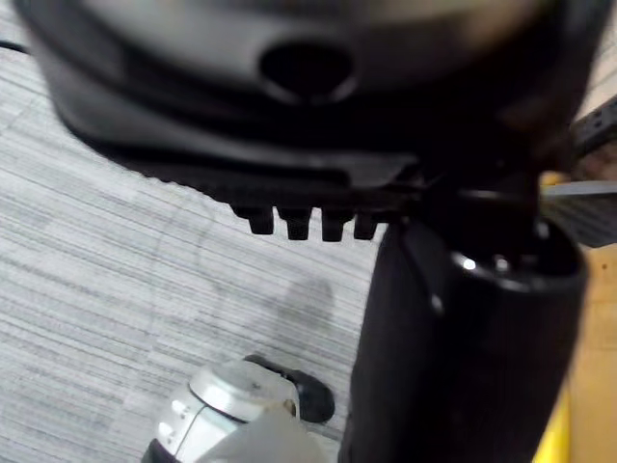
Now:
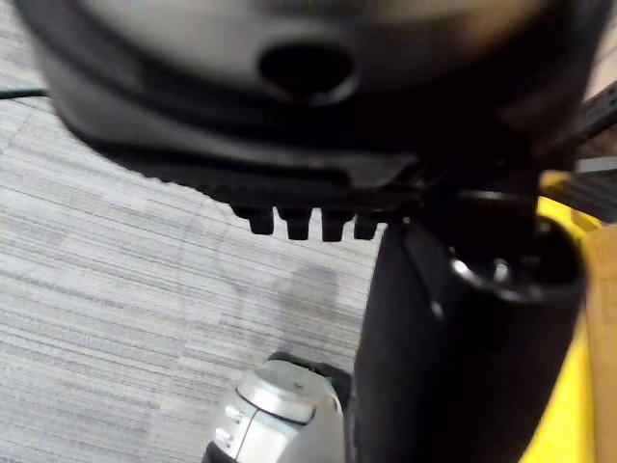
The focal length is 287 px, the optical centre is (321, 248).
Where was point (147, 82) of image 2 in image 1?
on the gripper
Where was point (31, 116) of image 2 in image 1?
[34, 101]
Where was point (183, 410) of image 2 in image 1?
[147, 407]
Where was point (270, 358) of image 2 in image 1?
[241, 359]
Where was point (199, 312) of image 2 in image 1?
[175, 307]
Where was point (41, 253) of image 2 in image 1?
[25, 234]
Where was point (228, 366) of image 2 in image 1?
[199, 365]
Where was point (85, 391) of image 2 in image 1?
[49, 377]
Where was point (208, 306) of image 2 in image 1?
[186, 302]
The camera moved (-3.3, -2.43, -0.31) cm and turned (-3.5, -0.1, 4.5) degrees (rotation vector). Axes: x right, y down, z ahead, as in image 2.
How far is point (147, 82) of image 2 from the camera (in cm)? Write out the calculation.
Same point in image 1: it moves with the camera, so can't triangulate
Depth ≈ 4.1 cm
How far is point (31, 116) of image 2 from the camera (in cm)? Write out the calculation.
Same point in image 1: (34, 101)
Lens distortion: too large to triangulate
Depth ≈ 57.8 cm
